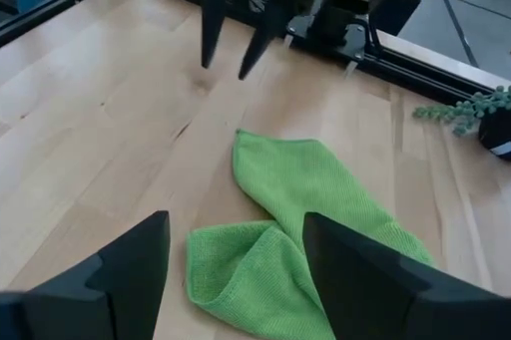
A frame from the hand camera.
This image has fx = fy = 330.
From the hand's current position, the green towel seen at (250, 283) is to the right.
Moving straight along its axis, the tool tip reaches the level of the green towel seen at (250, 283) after 0.09 m.
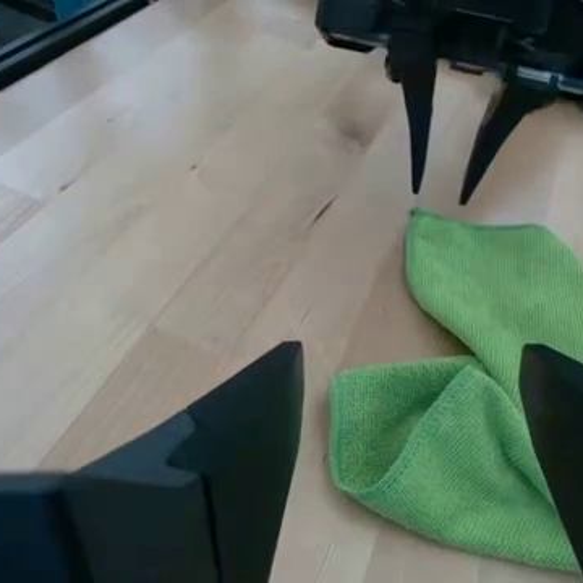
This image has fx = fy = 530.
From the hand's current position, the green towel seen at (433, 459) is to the right.
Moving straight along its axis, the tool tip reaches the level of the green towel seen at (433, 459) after 0.09 m.
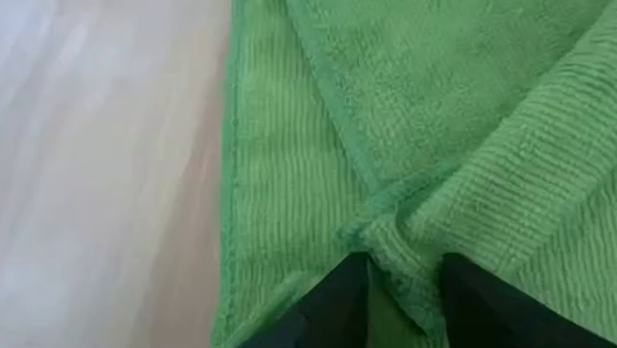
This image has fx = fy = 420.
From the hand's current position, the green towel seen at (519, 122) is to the right.
